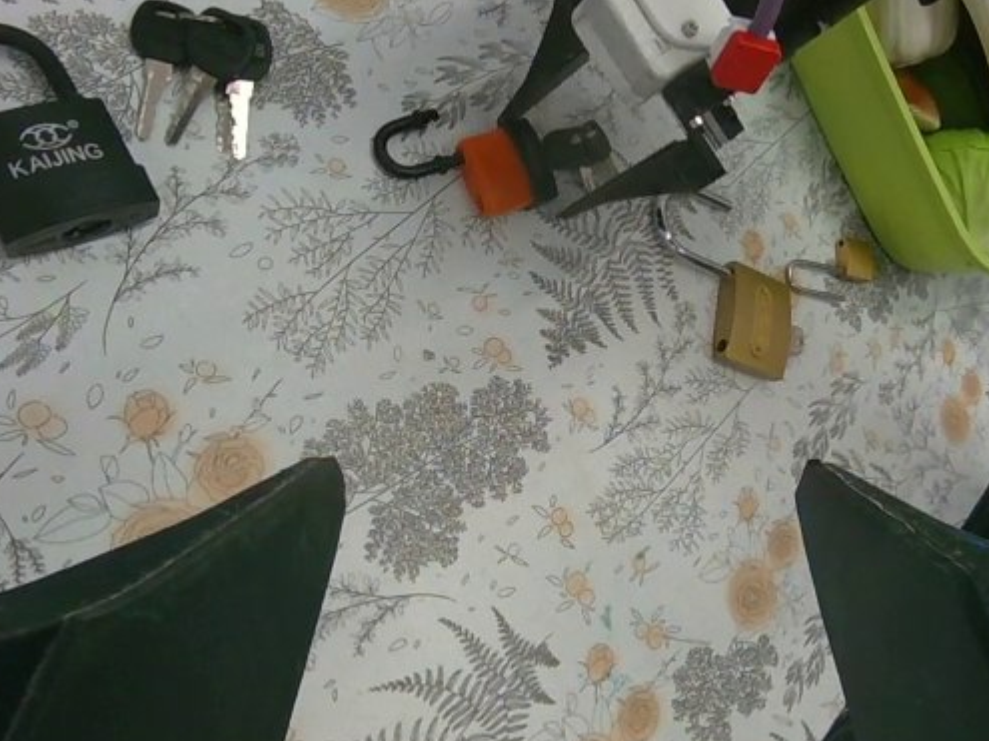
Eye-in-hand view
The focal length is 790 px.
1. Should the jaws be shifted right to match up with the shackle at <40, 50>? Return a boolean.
False
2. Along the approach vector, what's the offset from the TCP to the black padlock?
Around 16.5cm to go.
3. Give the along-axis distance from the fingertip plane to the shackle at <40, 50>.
21.5cm forward.
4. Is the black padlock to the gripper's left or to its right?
The answer is left.
